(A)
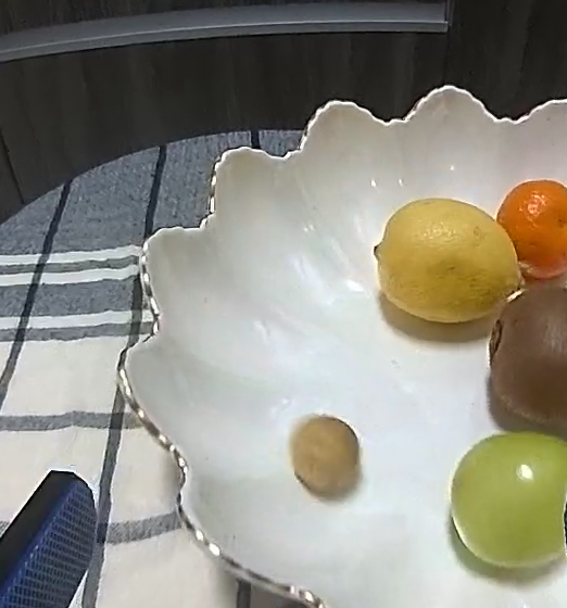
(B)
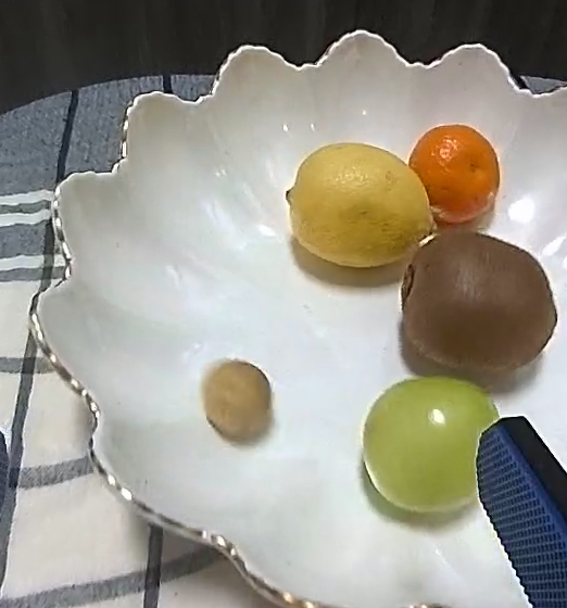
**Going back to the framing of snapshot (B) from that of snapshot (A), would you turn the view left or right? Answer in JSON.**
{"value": "right"}

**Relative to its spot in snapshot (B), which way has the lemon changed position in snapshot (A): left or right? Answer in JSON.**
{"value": "right"}

